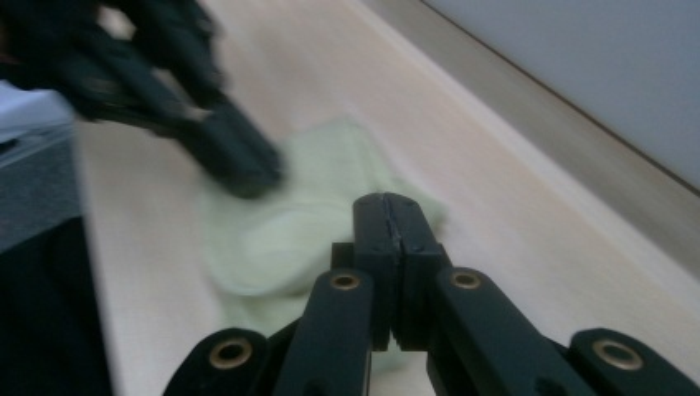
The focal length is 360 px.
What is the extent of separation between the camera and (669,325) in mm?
128

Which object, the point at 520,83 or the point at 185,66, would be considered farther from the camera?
the point at 520,83

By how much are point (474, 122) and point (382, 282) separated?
13.5cm

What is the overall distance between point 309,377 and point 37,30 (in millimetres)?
131

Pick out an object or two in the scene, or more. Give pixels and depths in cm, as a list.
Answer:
- cloth (273,240): 15.3 cm

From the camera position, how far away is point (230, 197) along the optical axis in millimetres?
170

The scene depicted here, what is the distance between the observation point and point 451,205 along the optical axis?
0.160 meters

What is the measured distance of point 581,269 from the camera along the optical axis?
141mm

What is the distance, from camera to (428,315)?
0.240 feet

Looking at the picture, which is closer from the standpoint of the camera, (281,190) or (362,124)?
(281,190)

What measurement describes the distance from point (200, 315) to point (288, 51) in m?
0.164

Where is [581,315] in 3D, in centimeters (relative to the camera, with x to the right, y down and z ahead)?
(8.6, 4.4, 13.2)

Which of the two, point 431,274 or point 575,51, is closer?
point 431,274

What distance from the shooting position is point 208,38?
0.146m

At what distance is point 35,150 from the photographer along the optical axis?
1.059 m

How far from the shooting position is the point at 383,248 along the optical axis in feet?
0.244

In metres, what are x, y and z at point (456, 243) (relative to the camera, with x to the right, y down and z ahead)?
(0.045, 0.019, 0.151)

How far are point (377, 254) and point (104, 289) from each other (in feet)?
0.467
